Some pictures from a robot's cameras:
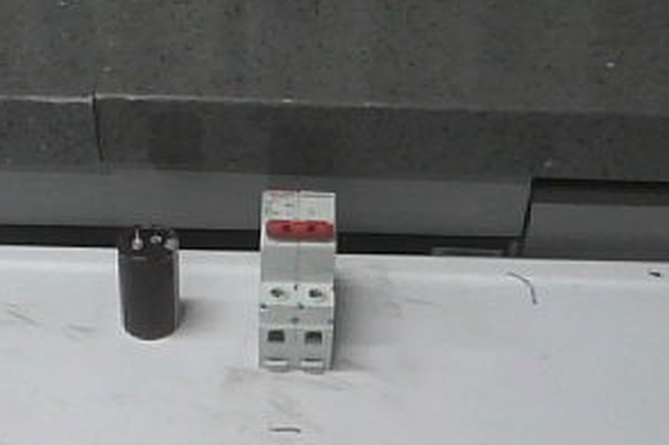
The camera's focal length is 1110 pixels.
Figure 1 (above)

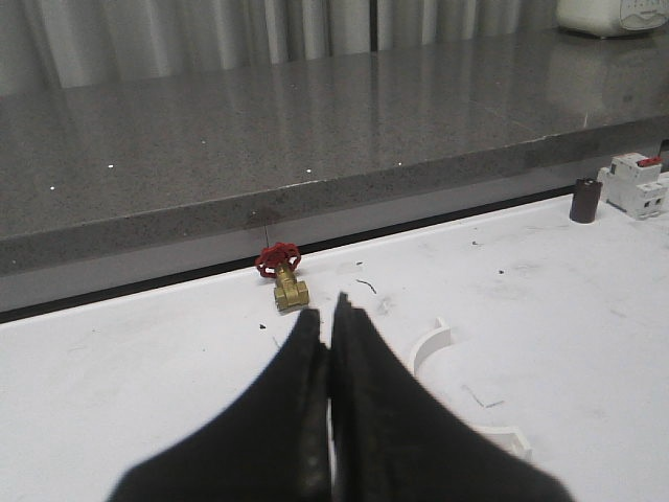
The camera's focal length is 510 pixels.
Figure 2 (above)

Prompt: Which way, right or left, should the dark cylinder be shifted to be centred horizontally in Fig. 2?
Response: left

